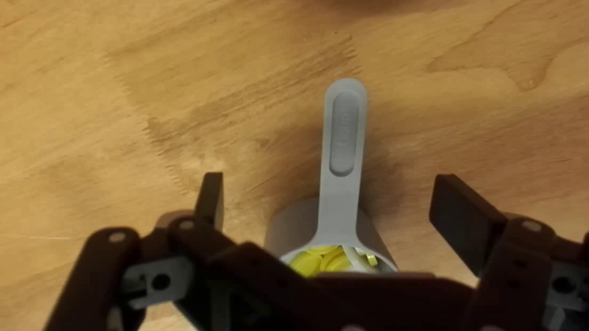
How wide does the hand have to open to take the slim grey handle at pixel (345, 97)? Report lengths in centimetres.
1.8 centimetres
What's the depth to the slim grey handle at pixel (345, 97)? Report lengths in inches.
6.7 inches
